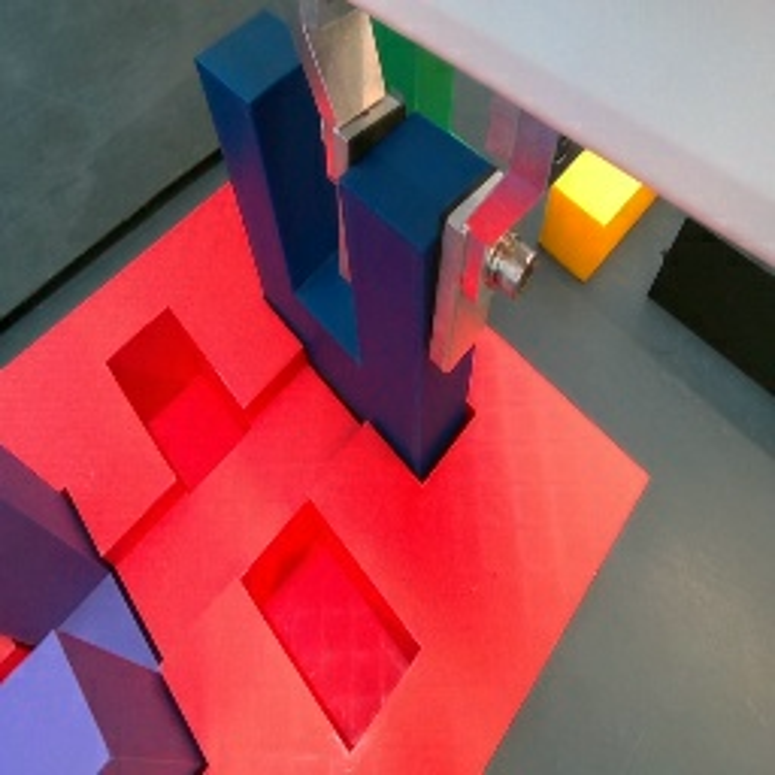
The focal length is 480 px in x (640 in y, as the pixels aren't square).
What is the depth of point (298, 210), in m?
0.180
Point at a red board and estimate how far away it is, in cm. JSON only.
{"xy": [310, 603], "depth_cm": 21.1}
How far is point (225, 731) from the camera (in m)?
0.155
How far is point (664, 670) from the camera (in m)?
0.206
